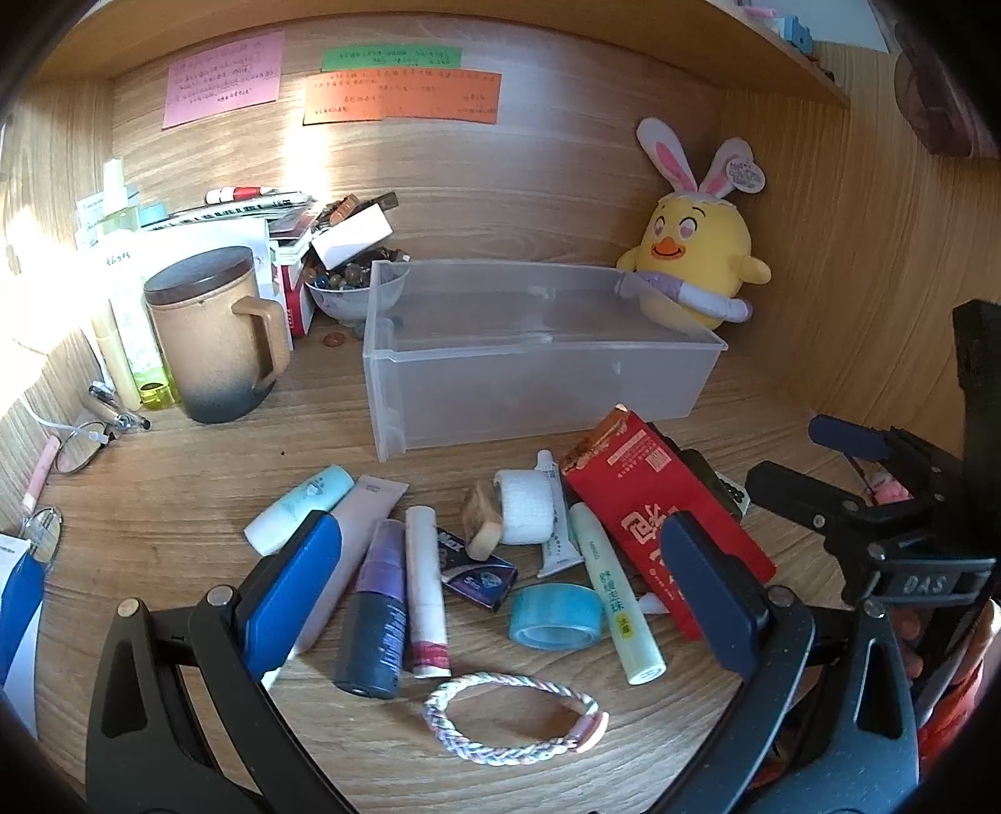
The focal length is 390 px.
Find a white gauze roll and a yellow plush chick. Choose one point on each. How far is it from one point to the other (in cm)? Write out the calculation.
White gauze roll: pixel (526, 493), depth ≈ 18.0 cm
Yellow plush chick: pixel (693, 255), depth ≈ 35.8 cm
Gap in the image plane ≈ 28.4 cm
Depth gap = 35.8 - 18.0 = 17.8 cm
Distance = sqrt(gap in the image plane^2 + depth gap^2) = sqrt(28.4^2 + 17.8^2) = 33.5 cm
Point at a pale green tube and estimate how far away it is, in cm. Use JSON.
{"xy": [641, 659], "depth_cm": 11.6}
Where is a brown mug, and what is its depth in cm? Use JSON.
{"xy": [224, 343], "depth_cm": 20.5}
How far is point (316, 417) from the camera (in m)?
0.26
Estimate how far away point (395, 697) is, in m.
0.12
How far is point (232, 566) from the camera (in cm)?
15.7
